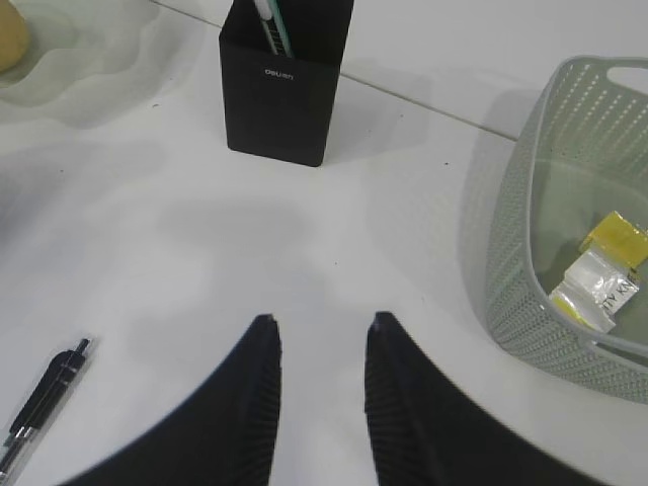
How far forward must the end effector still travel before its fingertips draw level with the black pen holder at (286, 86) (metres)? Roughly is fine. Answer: 0.22 m.
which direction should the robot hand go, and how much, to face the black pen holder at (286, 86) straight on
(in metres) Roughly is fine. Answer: Left: 0.02 m and up: 0.02 m.
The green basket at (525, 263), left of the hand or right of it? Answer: Right.
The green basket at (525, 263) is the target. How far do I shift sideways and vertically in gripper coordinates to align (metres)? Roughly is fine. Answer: Right: 0.11 m and down: 0.05 m.
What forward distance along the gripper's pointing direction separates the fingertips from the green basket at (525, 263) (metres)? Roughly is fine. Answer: 0.12 m.
